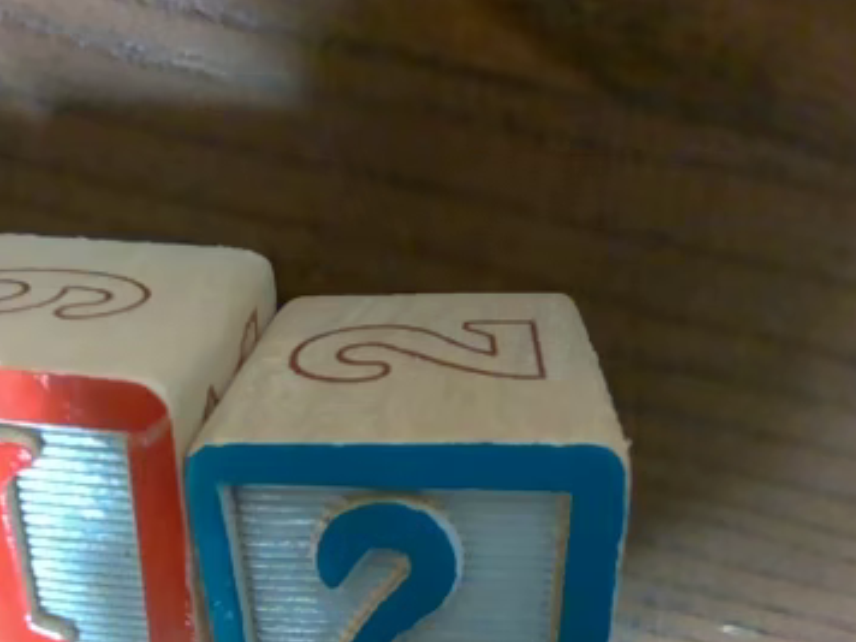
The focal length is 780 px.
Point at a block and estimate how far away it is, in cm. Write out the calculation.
Location: (407, 465)
Edge pixels: (193, 526), (623, 526)
Apparent size = 623 - 193 = 430 px
True size ≈ 3.0 cm
Depth = focal length × true size / apparent size = 780 × 3.0 / 430 = 5.4 cm
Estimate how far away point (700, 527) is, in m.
0.087
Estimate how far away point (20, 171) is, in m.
0.074
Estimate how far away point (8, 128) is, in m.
0.072
